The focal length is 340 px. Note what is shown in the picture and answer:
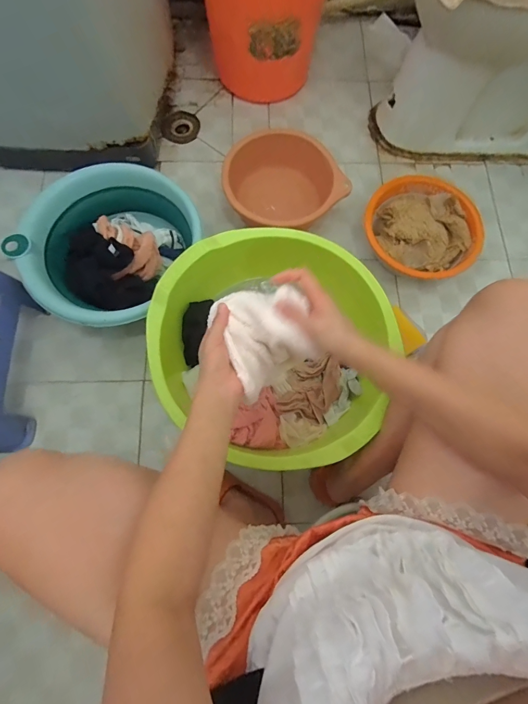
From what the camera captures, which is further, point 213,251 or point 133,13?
point 133,13

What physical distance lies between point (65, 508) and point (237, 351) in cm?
25.4

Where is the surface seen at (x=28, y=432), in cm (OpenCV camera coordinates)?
(-48.6, 16.6, 69.8)

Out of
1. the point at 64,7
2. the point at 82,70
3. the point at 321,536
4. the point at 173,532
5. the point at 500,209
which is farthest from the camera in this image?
the point at 500,209

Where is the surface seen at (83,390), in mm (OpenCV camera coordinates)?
(-397, 84, 742)

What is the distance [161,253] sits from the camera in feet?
2.45

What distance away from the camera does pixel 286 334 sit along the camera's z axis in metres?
0.43

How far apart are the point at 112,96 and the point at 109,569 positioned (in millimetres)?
896

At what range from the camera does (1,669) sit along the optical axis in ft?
2.00

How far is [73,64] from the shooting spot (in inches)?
26.92

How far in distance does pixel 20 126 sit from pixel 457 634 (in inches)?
43.60

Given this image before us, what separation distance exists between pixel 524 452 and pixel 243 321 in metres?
0.34

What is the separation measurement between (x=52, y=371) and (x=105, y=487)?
1.599 ft

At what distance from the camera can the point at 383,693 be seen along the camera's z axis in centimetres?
18.3

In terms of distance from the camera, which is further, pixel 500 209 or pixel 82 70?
pixel 500 209

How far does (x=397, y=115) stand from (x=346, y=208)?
285 mm

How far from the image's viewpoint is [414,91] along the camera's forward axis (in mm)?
822

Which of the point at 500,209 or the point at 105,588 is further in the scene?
the point at 500,209

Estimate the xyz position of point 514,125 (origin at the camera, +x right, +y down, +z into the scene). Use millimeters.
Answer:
(624, -563, 841)

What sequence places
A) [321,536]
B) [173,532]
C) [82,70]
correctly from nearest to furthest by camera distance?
[173,532]
[321,536]
[82,70]

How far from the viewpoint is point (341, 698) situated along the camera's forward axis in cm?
19.6

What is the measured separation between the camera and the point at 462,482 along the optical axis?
1.700 ft

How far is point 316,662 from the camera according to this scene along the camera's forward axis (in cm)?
22.3
